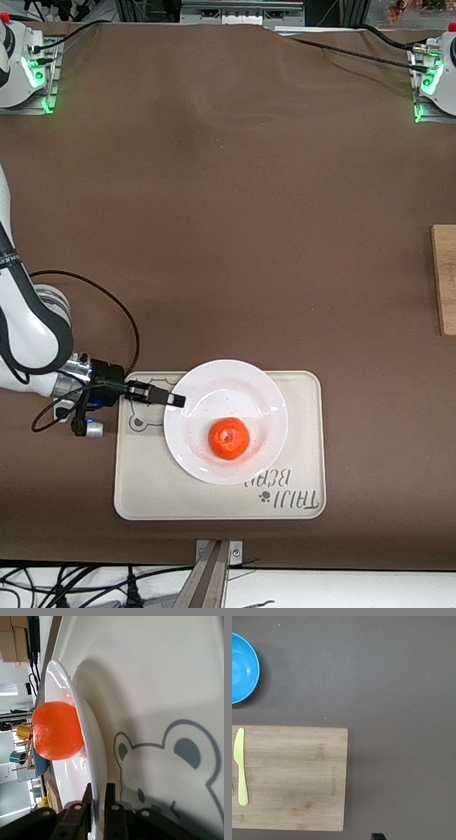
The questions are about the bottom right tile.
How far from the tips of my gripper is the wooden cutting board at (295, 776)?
37.6 cm

